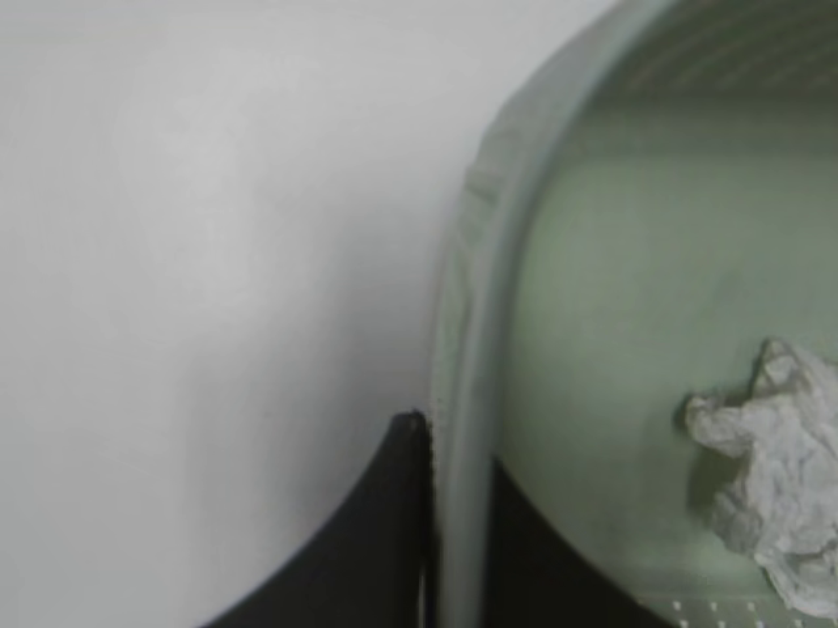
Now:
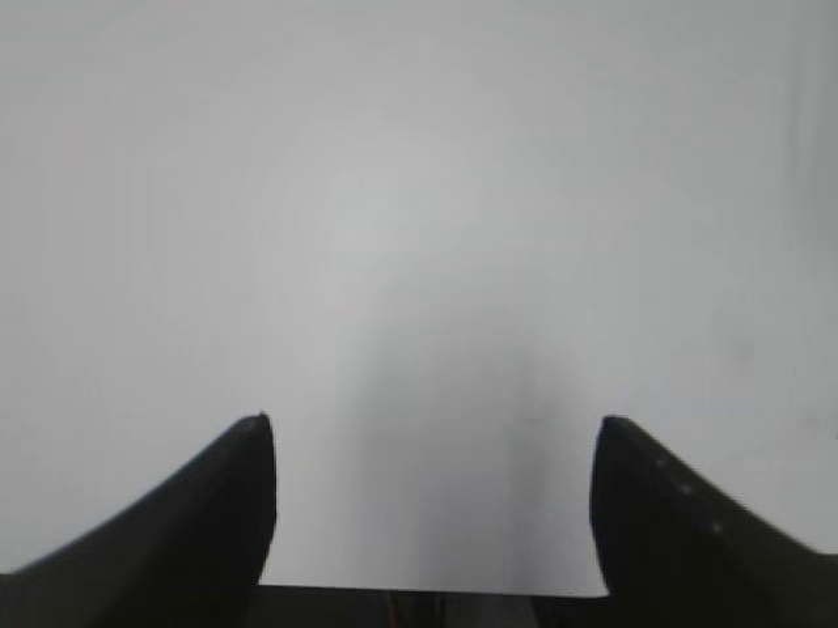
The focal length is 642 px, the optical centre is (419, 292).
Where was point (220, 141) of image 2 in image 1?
out of view
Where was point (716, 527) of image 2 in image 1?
on the gripper
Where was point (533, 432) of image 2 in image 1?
out of view
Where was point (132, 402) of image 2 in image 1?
out of view
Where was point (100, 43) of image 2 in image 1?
out of view
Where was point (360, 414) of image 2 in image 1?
out of view
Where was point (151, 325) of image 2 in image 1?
out of view
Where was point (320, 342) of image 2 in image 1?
out of view
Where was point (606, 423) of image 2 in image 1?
on the gripper
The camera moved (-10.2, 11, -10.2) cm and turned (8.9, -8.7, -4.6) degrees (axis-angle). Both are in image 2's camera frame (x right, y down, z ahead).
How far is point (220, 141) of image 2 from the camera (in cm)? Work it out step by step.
Same point in image 1: out of view, so can't triangulate
Estimated depth ≈ 31.2 cm
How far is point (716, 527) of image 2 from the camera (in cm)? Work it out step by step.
Same point in image 1: it moves with the camera, so can't triangulate
Estimated depth ≈ 8.1 cm
